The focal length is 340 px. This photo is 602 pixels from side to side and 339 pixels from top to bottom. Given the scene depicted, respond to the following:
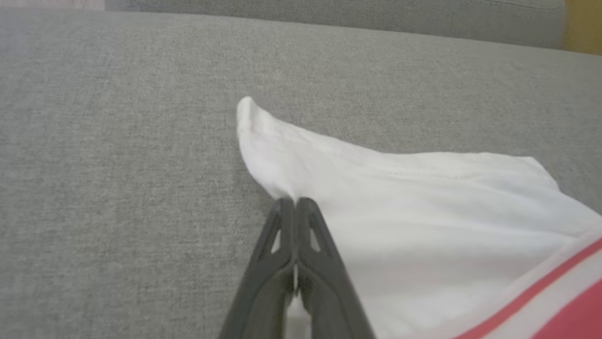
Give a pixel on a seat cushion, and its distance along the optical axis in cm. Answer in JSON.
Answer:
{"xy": [24, 192], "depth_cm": 11.4}

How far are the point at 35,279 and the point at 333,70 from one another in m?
0.157

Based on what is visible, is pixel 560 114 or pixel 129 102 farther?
pixel 560 114

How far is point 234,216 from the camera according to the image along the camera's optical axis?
12.2cm

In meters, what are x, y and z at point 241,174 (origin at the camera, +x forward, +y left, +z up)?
(0.134, 0.024, -0.002)

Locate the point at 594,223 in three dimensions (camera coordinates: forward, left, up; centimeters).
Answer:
(13.9, -12.3, -2.3)

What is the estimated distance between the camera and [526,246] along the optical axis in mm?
129

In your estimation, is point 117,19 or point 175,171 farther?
point 117,19

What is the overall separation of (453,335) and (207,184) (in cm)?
10.0

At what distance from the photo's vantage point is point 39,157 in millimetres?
123

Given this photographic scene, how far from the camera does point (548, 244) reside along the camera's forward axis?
0.431ft

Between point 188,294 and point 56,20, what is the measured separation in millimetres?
166

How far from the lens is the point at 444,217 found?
132 mm

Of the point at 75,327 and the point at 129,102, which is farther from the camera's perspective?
the point at 129,102

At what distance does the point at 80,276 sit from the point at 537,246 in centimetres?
16.2

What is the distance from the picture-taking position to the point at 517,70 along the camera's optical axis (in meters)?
0.220

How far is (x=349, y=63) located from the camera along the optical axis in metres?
0.191

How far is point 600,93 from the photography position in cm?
22.4
